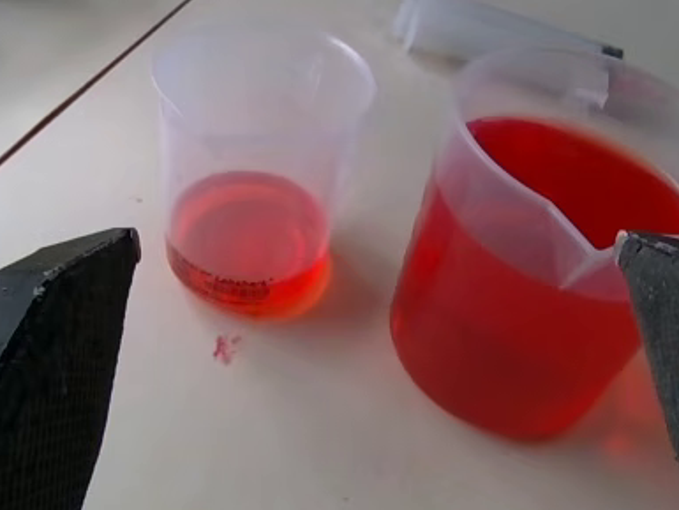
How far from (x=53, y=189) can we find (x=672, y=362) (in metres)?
0.260

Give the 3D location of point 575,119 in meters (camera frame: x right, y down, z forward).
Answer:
(0.079, -0.046, 0.233)

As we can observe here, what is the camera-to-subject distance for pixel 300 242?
9.59 inches

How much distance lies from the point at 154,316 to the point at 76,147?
104 millimetres

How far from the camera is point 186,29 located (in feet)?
1.301

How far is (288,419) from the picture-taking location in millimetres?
237

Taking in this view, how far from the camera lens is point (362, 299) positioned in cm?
27.9

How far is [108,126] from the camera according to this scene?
0.325 metres

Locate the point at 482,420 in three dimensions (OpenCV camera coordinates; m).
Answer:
(0.048, 0.056, 0.243)

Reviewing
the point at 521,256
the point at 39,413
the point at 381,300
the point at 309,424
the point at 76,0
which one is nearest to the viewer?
the point at 39,413

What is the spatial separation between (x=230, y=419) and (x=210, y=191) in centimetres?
7.6

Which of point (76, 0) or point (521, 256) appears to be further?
point (76, 0)

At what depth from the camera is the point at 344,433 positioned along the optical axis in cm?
23.7

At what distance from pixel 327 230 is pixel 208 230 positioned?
4.6 cm

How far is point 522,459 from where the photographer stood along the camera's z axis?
0.241m

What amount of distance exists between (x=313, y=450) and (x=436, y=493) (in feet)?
0.135

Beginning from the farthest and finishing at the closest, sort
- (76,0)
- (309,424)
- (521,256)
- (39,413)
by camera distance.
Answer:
(76,0), (309,424), (521,256), (39,413)

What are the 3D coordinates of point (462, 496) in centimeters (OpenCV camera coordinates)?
(3.9, 7.7, 22.8)

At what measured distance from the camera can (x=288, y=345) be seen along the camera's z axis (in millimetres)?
258

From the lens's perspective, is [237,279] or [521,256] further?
[237,279]

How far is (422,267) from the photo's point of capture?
0.229 meters

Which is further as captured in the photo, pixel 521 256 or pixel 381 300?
pixel 381 300

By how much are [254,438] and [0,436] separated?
17.3cm
